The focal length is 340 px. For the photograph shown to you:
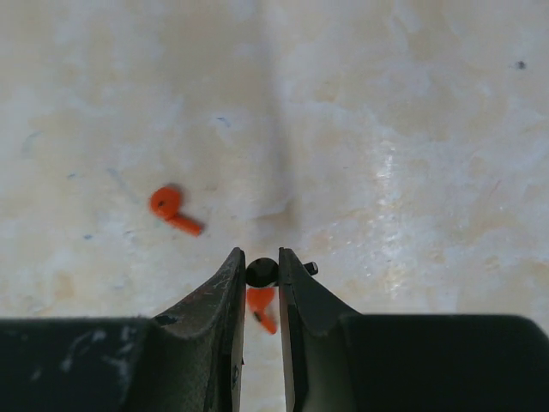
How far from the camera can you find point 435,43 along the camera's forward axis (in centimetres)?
15.3

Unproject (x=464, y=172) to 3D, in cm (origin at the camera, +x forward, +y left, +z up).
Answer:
(16.6, -9.4, 1.8)

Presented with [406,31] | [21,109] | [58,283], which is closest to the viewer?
[406,31]

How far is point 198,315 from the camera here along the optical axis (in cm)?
7.7

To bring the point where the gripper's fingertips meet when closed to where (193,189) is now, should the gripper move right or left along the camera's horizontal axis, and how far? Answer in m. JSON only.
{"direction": "left", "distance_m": 0.039}

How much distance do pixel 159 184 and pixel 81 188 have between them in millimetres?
46

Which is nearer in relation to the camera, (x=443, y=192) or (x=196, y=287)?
(x=443, y=192)

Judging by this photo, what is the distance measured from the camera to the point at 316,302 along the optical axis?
0.281 feet

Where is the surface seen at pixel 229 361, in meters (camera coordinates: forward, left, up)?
(0.069, 0.009, -0.031)

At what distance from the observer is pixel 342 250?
0.592 feet

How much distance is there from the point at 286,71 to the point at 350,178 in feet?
0.20

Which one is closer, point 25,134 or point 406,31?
point 406,31

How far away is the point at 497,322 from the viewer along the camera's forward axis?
34 millimetres

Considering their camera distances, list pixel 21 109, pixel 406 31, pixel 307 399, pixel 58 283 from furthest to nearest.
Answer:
pixel 58 283
pixel 21 109
pixel 406 31
pixel 307 399

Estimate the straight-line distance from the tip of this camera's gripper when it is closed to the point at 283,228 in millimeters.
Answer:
34

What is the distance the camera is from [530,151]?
0.16m

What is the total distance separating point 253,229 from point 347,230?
50 millimetres

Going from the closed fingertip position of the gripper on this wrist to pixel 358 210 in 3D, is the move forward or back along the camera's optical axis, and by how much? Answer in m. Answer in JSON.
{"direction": "forward", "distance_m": 0.026}

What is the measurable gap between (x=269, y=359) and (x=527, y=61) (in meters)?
0.20

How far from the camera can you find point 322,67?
0.16 m

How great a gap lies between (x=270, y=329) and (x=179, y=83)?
0.460 ft

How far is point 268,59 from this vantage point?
0.527ft

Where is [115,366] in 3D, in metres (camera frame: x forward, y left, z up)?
(0.030, 0.014, -0.014)

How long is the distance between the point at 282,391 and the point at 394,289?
0.308 feet

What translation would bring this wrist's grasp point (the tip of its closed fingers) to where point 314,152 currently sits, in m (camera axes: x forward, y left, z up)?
(0.020, -0.024, 0.049)

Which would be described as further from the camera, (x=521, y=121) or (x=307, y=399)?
(x=521, y=121)

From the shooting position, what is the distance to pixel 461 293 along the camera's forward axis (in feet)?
0.59
